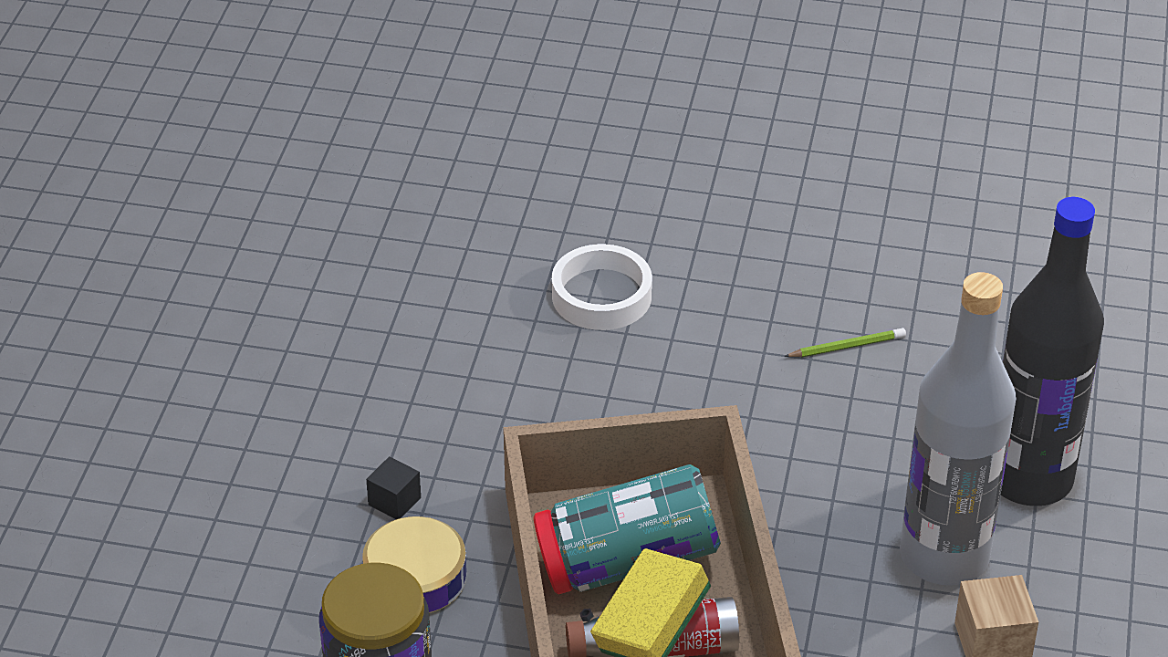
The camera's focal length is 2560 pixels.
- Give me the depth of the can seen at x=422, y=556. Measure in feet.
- 6.9 ft
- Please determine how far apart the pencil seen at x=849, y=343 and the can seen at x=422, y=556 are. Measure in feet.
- 1.5 ft
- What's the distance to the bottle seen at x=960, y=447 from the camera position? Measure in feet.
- 6.6 ft
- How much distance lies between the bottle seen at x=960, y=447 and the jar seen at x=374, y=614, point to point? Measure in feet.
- 1.6 ft
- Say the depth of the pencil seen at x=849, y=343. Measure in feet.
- 7.6 ft
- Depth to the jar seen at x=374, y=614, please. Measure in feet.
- 6.3 ft
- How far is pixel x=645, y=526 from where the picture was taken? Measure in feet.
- 6.8 ft
